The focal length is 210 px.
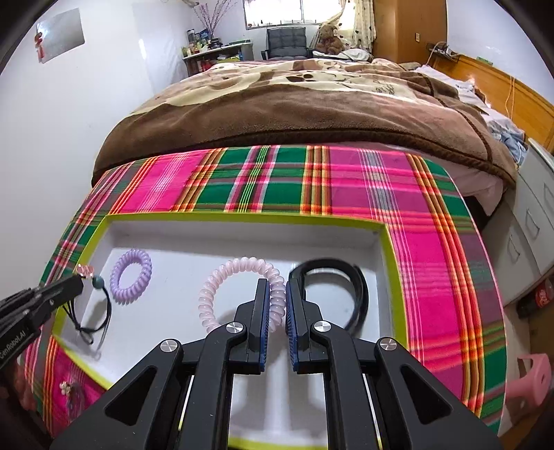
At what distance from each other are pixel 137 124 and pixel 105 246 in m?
0.633

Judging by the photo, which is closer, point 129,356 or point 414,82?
point 129,356

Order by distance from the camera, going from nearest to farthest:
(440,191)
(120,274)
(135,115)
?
(120,274) < (440,191) < (135,115)

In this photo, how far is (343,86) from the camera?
26.25 inches

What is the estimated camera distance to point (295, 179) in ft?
0.756

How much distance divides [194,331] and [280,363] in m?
0.067

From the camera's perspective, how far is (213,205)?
0.220 metres

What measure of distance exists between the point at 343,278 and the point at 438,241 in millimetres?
111

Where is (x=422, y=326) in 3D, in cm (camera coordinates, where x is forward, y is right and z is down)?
(12.0, 11.1, 7.1)

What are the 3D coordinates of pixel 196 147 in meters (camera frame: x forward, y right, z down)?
(0.556, -0.231, -0.248)

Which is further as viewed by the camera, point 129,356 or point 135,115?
point 135,115

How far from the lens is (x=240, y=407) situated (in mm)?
101

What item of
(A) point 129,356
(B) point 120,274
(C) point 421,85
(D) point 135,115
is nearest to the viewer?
(A) point 129,356

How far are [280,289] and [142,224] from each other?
15.6 cm

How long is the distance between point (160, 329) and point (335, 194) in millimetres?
204

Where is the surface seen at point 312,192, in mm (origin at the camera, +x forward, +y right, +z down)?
(215, 38, -40)

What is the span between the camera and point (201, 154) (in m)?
0.289

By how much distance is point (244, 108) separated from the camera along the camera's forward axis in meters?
0.556

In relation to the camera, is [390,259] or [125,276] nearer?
[390,259]

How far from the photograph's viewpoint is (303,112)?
51.8 cm

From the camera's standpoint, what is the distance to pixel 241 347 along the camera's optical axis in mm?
70

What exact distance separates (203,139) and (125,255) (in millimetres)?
472

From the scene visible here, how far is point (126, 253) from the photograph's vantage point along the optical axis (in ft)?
0.587
